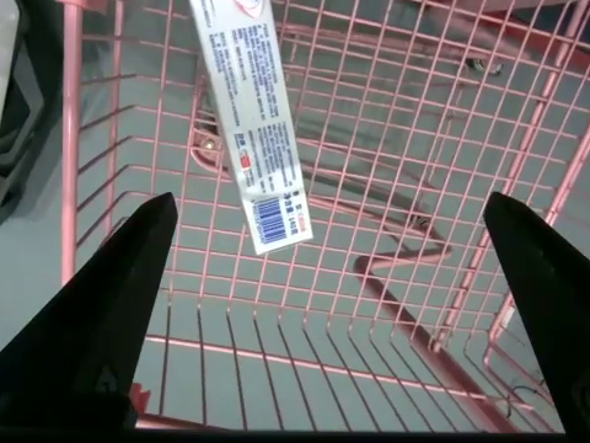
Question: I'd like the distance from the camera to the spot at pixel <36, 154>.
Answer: Around 0.871 metres

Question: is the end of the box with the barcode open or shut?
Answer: shut

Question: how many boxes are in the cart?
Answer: There is one box in the cart.

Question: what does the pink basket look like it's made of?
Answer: It looks like coated metal wire.

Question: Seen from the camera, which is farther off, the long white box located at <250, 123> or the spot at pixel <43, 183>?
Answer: The spot at pixel <43, 183>

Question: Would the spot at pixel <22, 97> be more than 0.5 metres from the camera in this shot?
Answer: Yes

